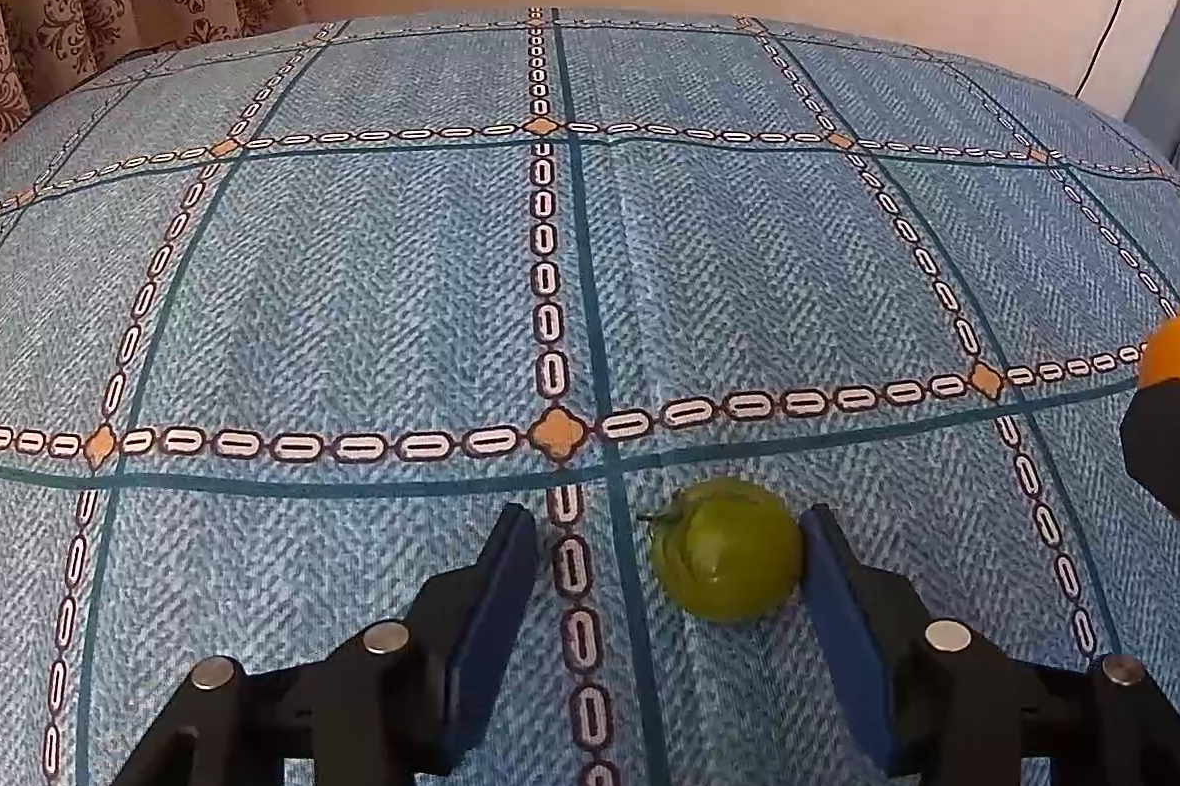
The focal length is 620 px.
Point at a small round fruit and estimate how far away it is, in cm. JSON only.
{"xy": [725, 550], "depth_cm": 10.7}
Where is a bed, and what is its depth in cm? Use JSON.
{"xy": [368, 269], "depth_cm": 16.1}
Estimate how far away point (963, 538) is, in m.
0.139
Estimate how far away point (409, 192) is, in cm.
18.2
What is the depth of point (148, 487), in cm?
10.7
